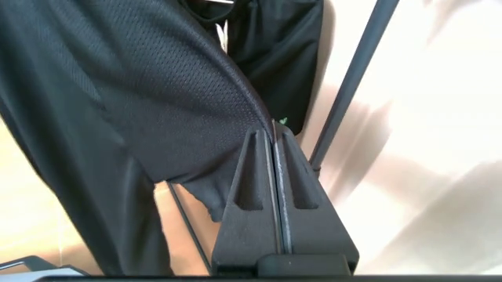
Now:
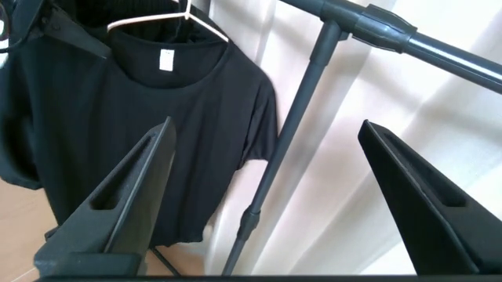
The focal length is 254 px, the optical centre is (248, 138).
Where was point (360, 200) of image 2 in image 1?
[465, 193]
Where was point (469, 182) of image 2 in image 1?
out of view
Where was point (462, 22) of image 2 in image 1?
out of view
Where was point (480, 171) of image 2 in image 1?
out of view
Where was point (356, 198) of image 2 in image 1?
[459, 190]
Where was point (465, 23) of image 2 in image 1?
out of view
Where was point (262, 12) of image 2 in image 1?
out of view
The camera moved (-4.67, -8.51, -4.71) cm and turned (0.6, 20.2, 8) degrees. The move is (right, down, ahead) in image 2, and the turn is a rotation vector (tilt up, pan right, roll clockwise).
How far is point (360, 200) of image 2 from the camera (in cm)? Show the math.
In image 1: (465, 193)
Lens distortion: small
Corrected for the turn = (465, 193) rotated by (-0.6, -20.2, -8) degrees = (347, 166)
Disparity in y = 166 - 200 = -34 px
Pixels from centre = 166 - 138 = 28 px
Depth = (focal length × move down - pixels from centre × move ahead) / disparity = (254 × (-8.51) - 28 × (-4.71)) / (-34) = (-2161.54 - (-131.88)) / (-34) = -2029.66 / (-34) = 59.7 cm
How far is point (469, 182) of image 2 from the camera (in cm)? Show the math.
In image 1: out of view, so can't triangulate
Estimated depth ≈ 42.8 cm
